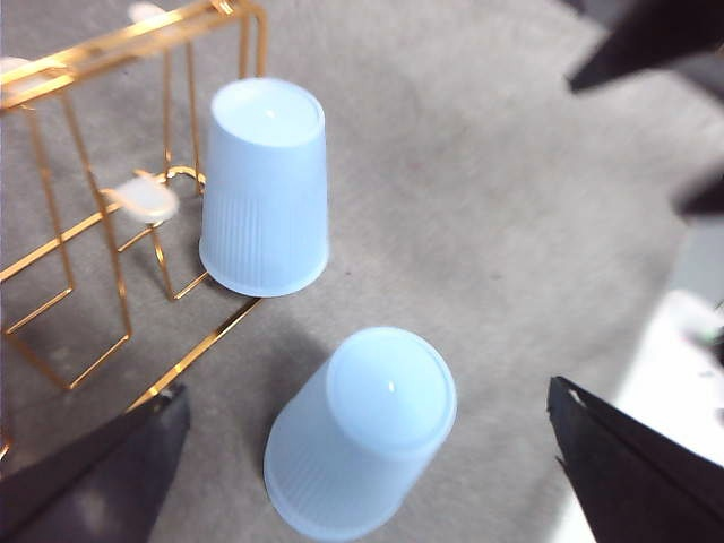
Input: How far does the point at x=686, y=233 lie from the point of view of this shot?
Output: 544 millimeters
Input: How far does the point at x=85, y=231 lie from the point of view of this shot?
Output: 365 millimeters
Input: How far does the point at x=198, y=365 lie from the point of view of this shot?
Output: 332 millimeters
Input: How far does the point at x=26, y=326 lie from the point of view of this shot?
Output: 318 millimeters
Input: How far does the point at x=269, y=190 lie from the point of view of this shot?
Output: 269 millimeters
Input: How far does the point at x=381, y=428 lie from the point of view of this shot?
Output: 205 millimeters
